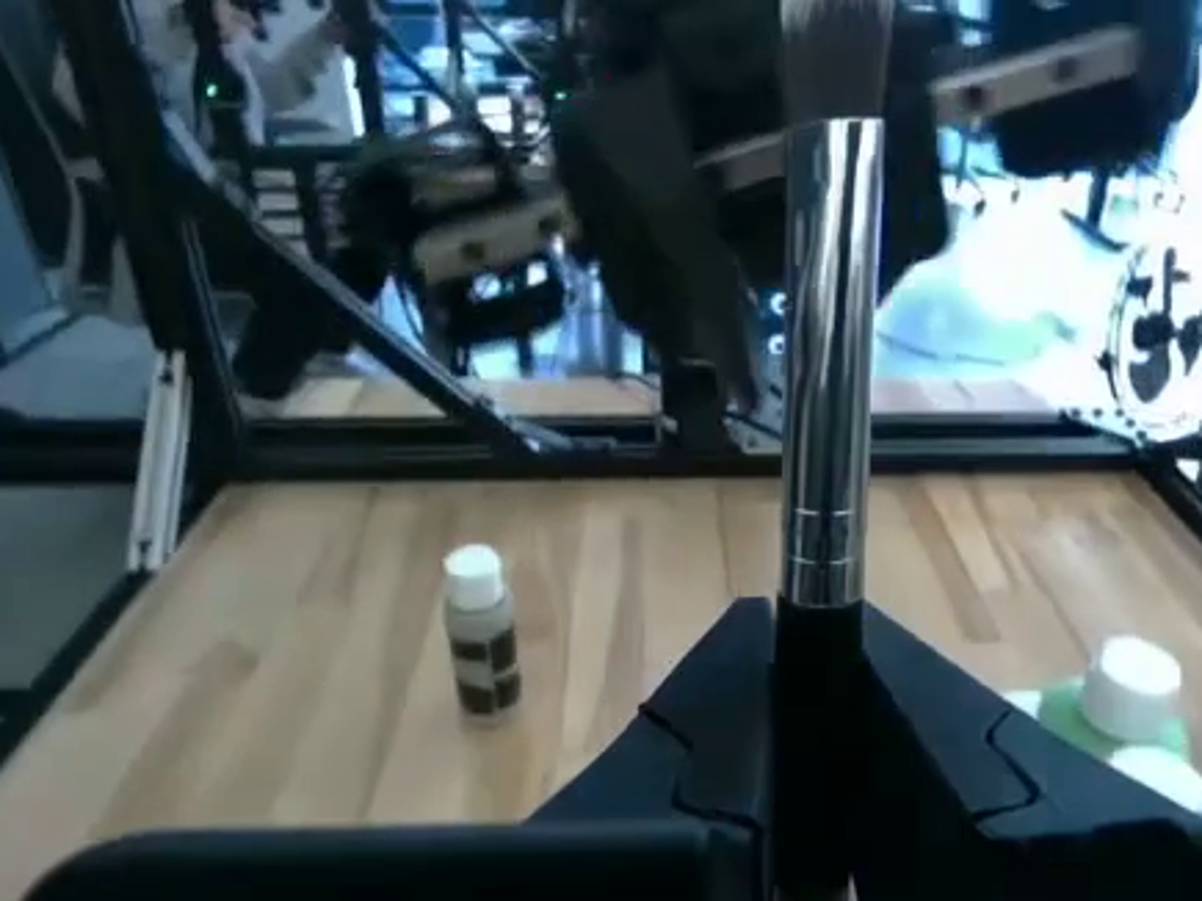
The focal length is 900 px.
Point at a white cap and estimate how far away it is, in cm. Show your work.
Location: (1134, 675)
Edges: (1110, 732), (1153, 646)
Span in the image = sqrt((1153 - 1110)^2 + (732 - 646)^2) = 96 px
Real span ≈ 3.2 cm
Distance from the camera = focal length * real span / span in the image = 900 * 3.2 / 96 = 30.0 cm
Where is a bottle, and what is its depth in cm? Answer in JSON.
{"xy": [476, 595], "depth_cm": 43.5}
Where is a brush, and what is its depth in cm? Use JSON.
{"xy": [838, 164], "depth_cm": 8.2}
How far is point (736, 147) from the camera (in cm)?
20.4
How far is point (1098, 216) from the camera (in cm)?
453.8
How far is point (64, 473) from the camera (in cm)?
67.8
